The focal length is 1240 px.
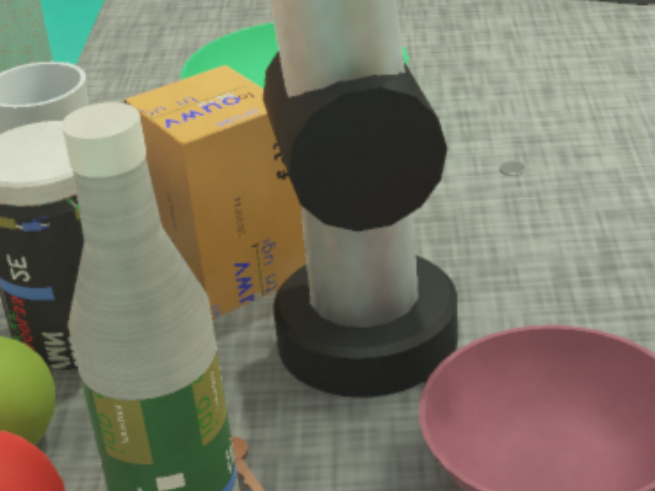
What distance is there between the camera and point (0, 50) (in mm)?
2020

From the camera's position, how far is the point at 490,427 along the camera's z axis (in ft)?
2.13

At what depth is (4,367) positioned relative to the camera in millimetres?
642

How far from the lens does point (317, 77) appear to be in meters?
0.60

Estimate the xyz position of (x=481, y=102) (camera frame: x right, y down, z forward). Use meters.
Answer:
(0.121, -0.113, 0.974)

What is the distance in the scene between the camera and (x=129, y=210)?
492 millimetres

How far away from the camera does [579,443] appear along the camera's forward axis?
638mm

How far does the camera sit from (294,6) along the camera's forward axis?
1.924 feet

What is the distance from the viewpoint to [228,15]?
3.808ft

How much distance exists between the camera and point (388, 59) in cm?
60.9

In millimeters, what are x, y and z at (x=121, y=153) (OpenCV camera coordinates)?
(-79, -35, 479)

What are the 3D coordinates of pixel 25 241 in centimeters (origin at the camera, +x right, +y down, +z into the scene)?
(-16.2, -0.3, 67.6)
